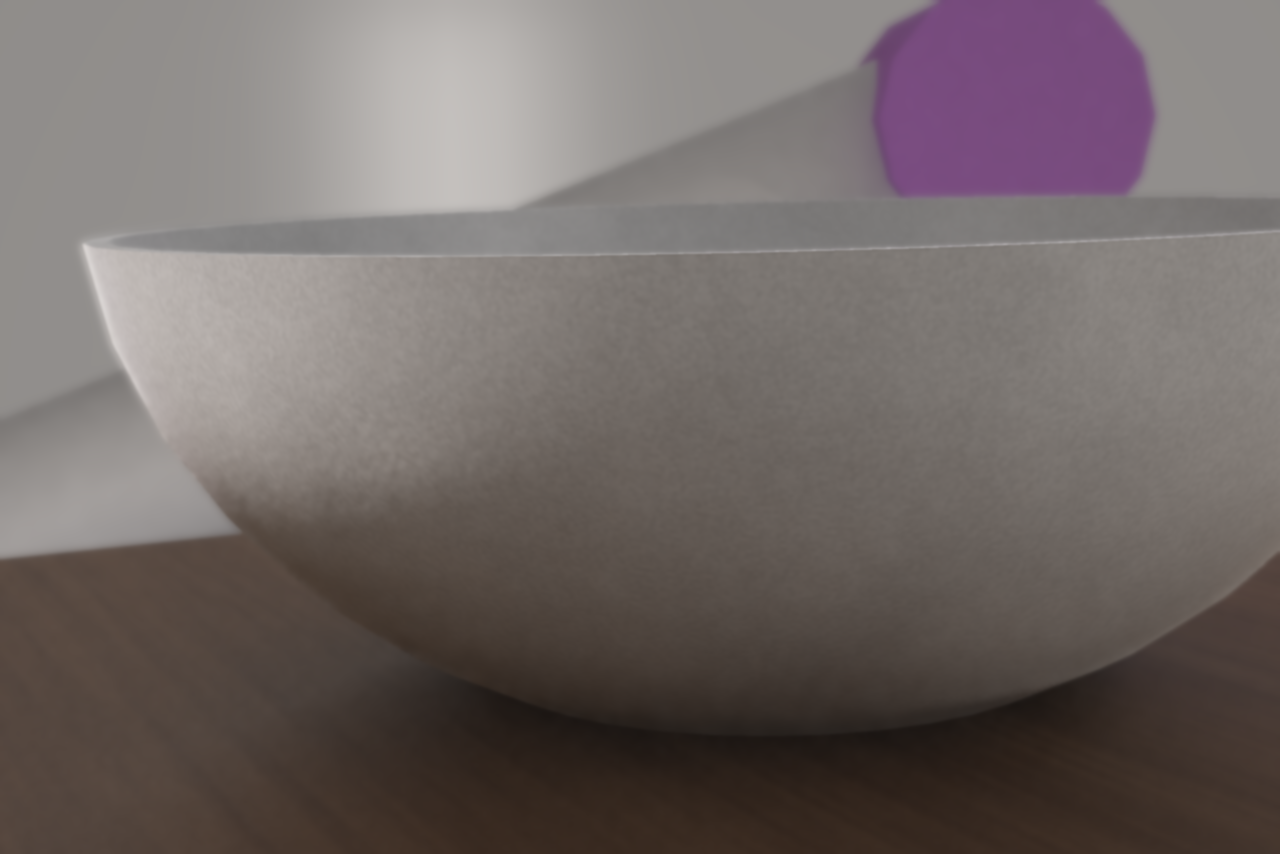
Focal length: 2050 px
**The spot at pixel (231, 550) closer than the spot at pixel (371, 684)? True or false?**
false

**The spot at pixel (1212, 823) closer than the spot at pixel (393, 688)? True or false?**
true

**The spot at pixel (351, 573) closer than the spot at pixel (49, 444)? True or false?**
true

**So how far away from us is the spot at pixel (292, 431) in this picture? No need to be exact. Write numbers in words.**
nine inches

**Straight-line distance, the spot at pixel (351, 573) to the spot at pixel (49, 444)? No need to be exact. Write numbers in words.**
twenty-three inches

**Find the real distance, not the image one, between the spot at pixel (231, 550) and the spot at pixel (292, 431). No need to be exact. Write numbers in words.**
seven inches

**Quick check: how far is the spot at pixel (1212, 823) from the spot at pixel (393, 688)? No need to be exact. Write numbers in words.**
four inches

